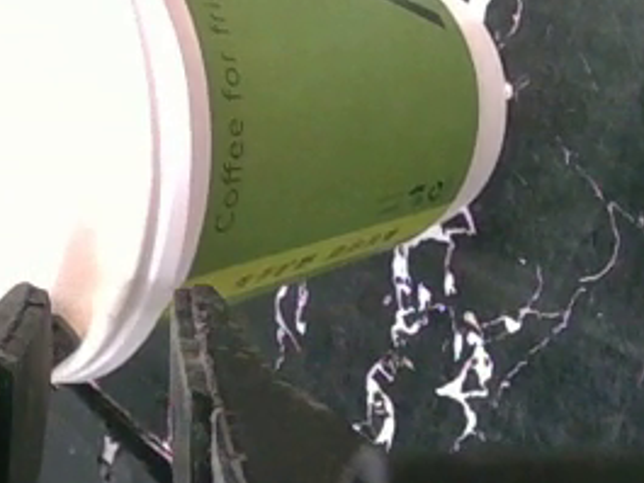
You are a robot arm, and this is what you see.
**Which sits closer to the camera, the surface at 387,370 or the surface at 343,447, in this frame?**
the surface at 343,447

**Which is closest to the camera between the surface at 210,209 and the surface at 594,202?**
the surface at 210,209

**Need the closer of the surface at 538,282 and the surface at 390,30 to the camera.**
the surface at 390,30

